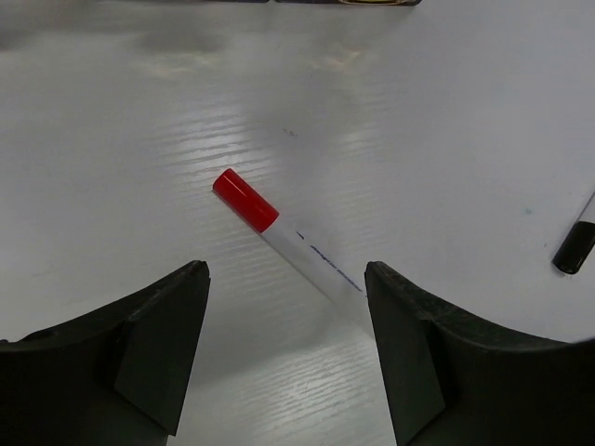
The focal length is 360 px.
Q1. How far is the spot at pixel 349,183 beyond the spot at pixel 117,155 as seen from the camera? Answer in a sentence.
A1. From the viewpoint, the spot at pixel 349,183 is farther than the spot at pixel 117,155 by approximately 0.9 inches.

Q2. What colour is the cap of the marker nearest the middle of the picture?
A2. The cap of that marker is red.

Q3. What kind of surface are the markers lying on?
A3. They are lying on a smooth, pale grey or white surface.

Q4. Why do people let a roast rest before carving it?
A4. Resting helps the meat hold on to its juices when it is cut.

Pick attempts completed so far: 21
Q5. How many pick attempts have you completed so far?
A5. 21 pick attempts

Q6. Order the spot at pixel 556,375 and the spot at pixel 451,263 by distance to the camera: which is closest? Answer in a sentence.
A6. Between the spot at pixel 556,375 and the spot at pixel 451,263, the lens is nearest to the spot at pixel 556,375.

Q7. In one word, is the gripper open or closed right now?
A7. Open

Q8. Camera-to-black-capped pen seen at 574,246 range? Answer in a sentence.
A8. The black-capped pen seen at 574,246 lies at roughly 7.9 inches from the camera.

